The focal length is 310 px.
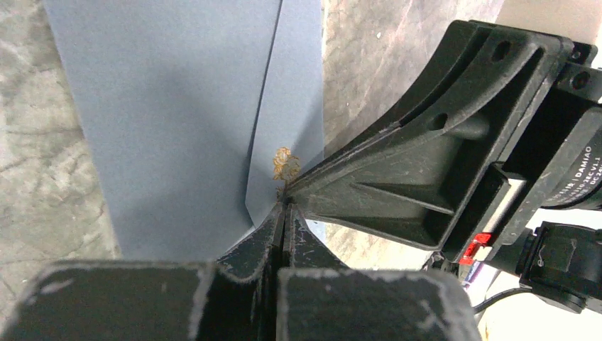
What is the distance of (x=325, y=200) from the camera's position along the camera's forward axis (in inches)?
5.92

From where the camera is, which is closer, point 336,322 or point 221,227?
point 336,322

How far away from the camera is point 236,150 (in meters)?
0.137

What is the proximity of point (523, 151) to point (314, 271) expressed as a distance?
5.27 inches

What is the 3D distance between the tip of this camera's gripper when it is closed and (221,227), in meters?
0.032

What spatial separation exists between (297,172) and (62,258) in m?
0.105

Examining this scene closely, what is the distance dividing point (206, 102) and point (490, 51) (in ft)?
0.373

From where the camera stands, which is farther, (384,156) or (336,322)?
(384,156)

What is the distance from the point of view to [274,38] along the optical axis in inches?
5.41

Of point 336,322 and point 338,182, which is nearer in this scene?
point 336,322

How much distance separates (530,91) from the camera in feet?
0.368

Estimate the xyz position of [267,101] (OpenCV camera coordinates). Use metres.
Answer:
(-0.015, -0.033, 0.143)

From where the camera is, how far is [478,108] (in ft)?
0.382

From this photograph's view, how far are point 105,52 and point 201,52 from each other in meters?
0.032

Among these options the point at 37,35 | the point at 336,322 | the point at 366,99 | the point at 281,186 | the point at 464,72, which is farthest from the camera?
the point at 366,99

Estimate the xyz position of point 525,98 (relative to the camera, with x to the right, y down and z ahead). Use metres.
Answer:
(0.084, -0.028, 0.113)

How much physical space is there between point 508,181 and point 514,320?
36.54 inches

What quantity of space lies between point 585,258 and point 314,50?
1.162 feet

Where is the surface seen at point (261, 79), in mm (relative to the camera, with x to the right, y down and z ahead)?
(-17, -42, 138)

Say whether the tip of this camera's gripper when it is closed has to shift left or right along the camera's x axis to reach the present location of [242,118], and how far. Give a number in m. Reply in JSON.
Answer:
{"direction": "left", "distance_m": 0.019}

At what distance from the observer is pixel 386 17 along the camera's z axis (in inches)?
7.41

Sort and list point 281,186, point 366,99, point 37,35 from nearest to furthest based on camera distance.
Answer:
point 37,35, point 281,186, point 366,99

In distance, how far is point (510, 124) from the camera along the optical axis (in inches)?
4.66

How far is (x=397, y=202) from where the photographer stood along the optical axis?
15.4 cm

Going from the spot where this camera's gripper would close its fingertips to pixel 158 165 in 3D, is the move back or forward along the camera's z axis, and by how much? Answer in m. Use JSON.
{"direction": "back", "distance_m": 0.034}

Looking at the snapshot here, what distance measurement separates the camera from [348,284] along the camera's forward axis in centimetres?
3.3

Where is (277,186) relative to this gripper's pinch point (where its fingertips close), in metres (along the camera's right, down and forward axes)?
(-0.006, -0.010, 0.009)
